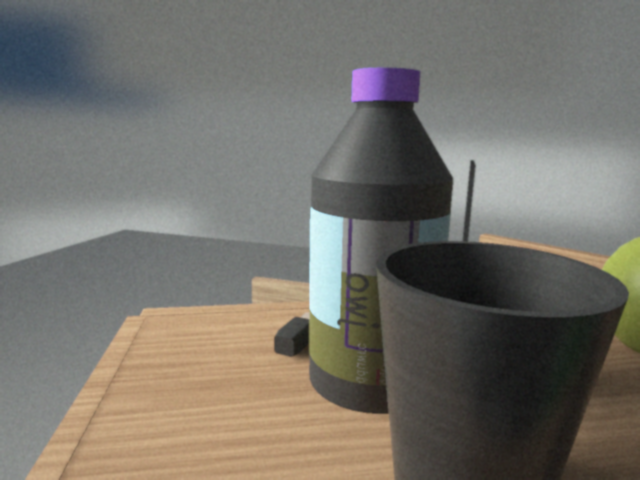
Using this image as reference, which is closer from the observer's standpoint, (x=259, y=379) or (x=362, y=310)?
(x=362, y=310)

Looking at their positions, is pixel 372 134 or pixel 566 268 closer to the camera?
pixel 566 268

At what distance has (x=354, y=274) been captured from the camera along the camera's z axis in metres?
0.192

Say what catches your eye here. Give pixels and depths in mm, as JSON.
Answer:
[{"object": "plug", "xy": [293, 336], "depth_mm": 252}]

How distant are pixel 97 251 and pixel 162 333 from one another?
5238 mm

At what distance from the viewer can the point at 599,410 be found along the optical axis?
21.1 cm

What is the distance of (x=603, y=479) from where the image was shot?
169mm

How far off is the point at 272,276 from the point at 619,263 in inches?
158.86

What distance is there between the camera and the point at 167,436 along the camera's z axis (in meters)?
0.188

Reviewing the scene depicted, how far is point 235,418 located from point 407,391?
0.100 meters

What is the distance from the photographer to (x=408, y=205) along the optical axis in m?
0.182

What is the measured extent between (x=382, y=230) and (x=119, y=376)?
0.158 m

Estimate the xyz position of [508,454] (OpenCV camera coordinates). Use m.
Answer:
(0.051, 0.058, 0.121)

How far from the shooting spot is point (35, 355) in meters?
2.724

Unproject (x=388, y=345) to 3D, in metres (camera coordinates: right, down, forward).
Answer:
(0.021, 0.033, 0.139)

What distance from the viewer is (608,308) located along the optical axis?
0.111 metres

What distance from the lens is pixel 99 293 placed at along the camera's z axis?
3.732 metres

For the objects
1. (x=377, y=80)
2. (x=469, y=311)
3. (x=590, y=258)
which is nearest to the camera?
(x=469, y=311)
